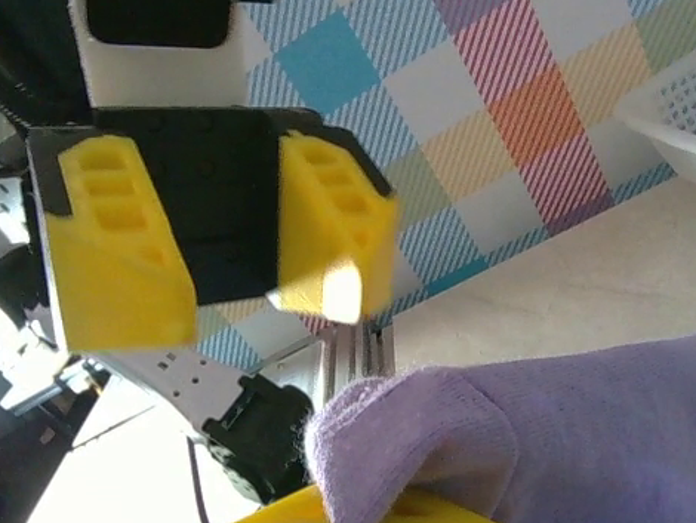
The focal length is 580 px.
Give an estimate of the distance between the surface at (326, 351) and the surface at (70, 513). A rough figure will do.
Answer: Roughly 443 millimetres.
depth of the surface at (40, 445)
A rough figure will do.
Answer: Roughly 3027 millimetres.
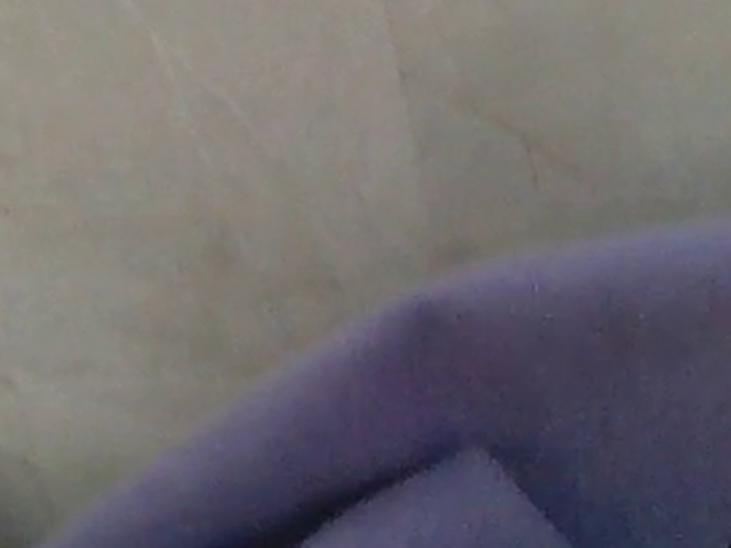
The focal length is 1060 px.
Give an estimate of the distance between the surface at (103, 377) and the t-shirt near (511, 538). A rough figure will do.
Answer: Roughly 61 millimetres.
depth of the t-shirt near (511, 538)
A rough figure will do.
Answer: Roughly 105 millimetres.
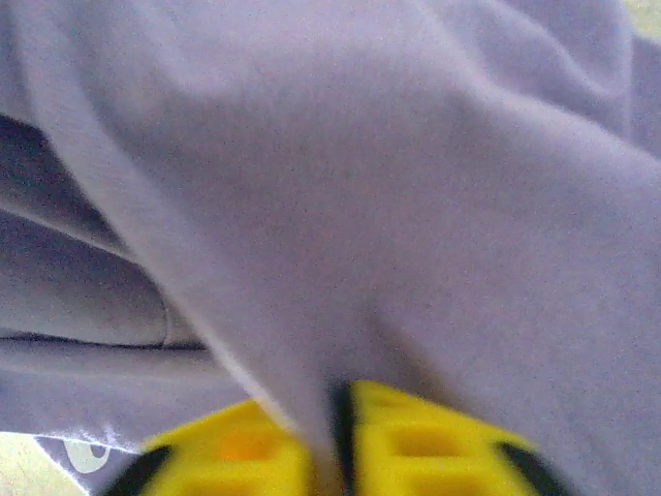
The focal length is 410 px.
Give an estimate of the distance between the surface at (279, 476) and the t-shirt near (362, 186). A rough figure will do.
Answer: Roughly 62 millimetres.
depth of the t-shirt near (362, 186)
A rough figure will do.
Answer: Roughly 94 millimetres.
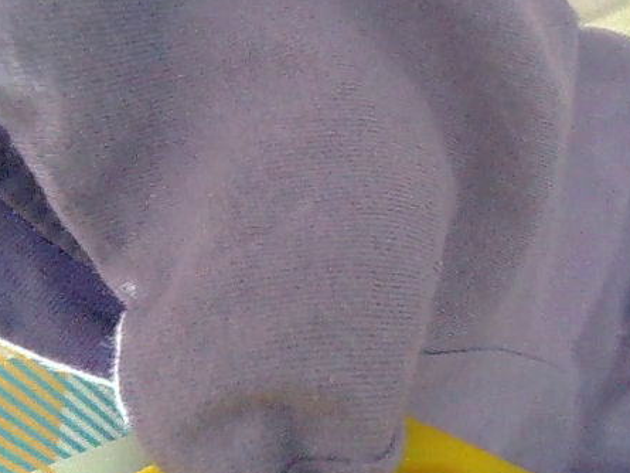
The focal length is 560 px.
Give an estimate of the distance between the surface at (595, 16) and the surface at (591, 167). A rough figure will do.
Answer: Roughly 75 millimetres.
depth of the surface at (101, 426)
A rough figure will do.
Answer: Roughly 412 millimetres.
